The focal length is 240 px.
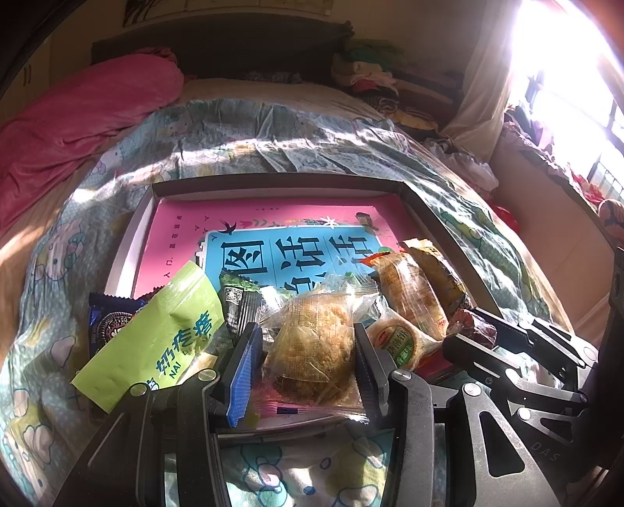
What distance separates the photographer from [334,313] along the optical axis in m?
0.11

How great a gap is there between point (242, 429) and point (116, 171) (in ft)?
1.32

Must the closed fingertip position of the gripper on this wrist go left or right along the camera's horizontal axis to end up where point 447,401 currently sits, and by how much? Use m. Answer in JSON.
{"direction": "right", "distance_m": 0.048}

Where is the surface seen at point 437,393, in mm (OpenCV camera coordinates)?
(46, 45, 67)

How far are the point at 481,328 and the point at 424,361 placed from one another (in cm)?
4.4

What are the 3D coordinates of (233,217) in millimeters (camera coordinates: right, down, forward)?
(-73, -49, 227)

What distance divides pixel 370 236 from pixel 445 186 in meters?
0.30

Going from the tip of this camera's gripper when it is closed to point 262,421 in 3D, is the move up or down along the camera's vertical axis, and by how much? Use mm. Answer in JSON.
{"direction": "down", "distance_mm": 39}

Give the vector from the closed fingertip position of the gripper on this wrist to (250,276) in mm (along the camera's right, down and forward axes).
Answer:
(-44, -28, 55)

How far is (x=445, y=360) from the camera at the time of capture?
0.14m

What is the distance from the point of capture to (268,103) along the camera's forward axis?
453mm

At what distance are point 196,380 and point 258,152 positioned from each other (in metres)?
0.34

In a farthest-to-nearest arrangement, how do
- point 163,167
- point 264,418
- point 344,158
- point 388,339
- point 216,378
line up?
point 344,158
point 163,167
point 388,339
point 264,418
point 216,378

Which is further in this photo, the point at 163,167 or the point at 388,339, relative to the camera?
the point at 163,167

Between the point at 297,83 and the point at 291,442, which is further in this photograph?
the point at 297,83

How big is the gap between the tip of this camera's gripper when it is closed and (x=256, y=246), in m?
0.10

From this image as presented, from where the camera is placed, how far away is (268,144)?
14.65 inches

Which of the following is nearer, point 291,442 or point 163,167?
point 291,442

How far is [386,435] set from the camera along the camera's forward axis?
122 millimetres

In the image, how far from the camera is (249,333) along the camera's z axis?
0.10 metres

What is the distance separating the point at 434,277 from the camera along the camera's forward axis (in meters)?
0.17

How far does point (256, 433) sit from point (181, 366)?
48 mm

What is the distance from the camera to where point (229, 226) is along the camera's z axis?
0.717ft

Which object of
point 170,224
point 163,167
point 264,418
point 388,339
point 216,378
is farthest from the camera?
point 163,167

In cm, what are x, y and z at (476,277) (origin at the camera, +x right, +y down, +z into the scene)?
(15.9, 0.9, 18.6)

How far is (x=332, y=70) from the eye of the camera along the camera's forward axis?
1.36 metres
